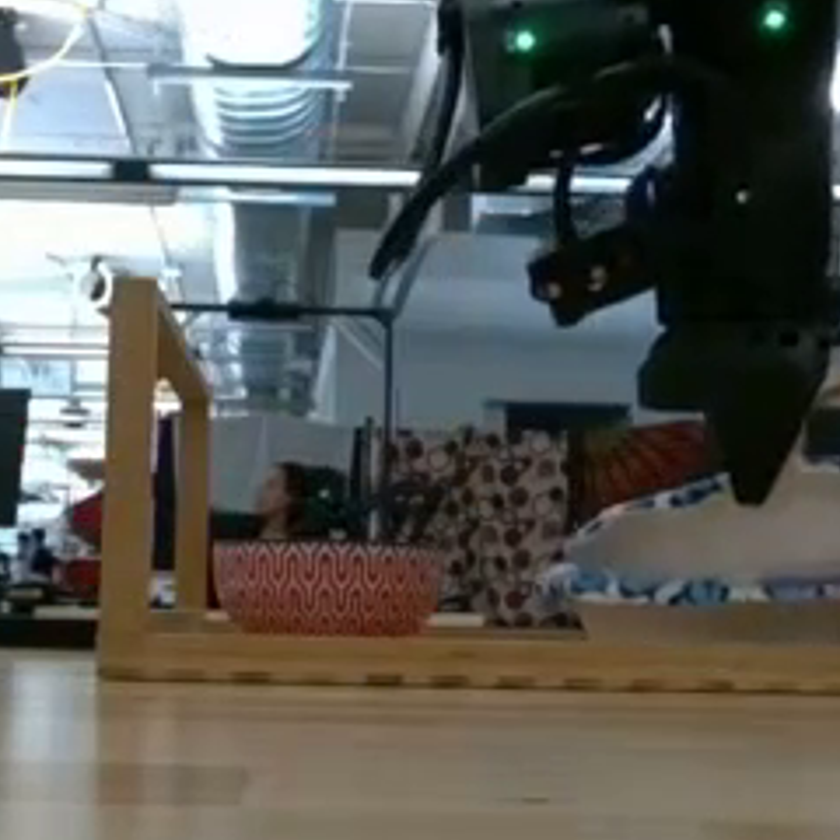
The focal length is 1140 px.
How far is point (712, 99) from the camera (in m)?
0.399
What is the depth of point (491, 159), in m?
0.410
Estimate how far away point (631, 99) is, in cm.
39.3
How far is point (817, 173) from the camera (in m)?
0.397
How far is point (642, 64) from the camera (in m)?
0.387
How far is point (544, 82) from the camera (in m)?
0.389
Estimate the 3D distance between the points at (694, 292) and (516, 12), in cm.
12.4
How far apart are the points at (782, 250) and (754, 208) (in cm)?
1.9
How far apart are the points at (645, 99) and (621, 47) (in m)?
0.027
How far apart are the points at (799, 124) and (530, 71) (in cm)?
9.6
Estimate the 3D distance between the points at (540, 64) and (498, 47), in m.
0.016
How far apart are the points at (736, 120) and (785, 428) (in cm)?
11.1
